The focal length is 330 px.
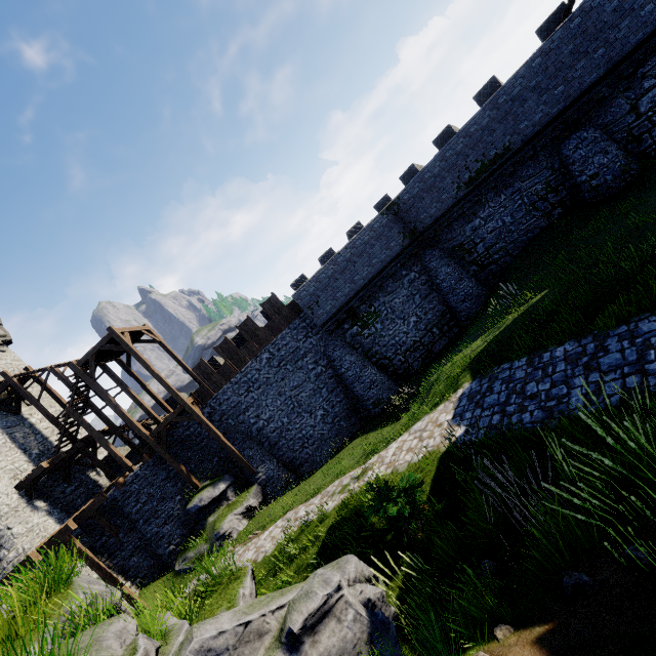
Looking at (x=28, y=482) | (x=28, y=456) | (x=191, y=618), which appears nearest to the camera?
(x=191, y=618)

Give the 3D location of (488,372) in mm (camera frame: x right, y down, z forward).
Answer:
(4883, 1357, 9984)

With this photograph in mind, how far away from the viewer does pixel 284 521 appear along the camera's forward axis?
12320 mm

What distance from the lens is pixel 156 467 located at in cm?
1970

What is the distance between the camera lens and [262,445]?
20.9 meters

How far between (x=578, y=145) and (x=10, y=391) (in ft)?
116

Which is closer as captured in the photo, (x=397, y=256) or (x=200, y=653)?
(x=200, y=653)

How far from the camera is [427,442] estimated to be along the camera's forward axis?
372 inches

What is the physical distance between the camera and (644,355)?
6.34 metres

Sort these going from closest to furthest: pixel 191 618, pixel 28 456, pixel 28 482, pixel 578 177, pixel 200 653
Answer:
1. pixel 200 653
2. pixel 191 618
3. pixel 578 177
4. pixel 28 482
5. pixel 28 456

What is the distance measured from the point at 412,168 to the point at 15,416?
103 feet

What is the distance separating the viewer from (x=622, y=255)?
962 centimetres

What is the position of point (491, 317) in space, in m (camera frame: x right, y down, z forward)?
(7.59, -0.50, 15.23)

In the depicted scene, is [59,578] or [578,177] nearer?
[59,578]

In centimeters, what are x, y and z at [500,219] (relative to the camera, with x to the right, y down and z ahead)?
(944, -591, 1792)

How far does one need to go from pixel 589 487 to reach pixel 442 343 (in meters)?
16.7

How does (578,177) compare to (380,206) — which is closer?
(578,177)

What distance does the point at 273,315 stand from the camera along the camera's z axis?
20.4 metres

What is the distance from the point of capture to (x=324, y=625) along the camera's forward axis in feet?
12.9

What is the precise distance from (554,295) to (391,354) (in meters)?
11.1

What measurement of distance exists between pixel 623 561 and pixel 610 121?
1824 centimetres

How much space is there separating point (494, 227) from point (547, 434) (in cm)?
1531

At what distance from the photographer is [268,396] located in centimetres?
2072
